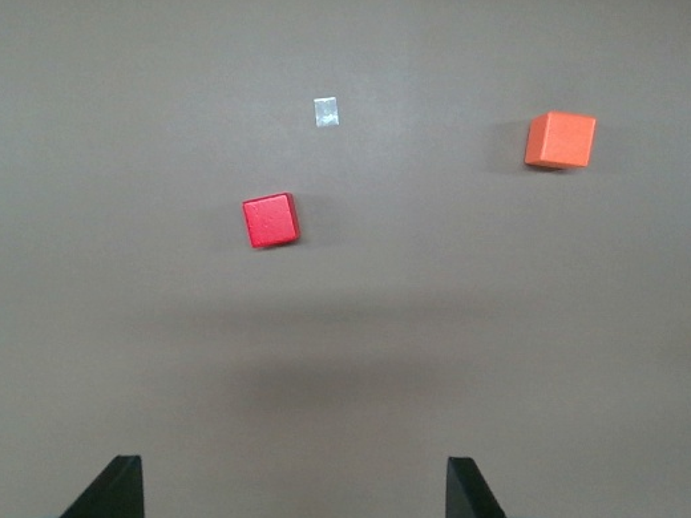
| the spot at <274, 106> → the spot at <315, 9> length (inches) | 4.3 |
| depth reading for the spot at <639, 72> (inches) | 22.1 |
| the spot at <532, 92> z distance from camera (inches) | 22.1 |
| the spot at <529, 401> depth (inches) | 23.9 |
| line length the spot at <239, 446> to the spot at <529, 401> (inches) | 13.7 |
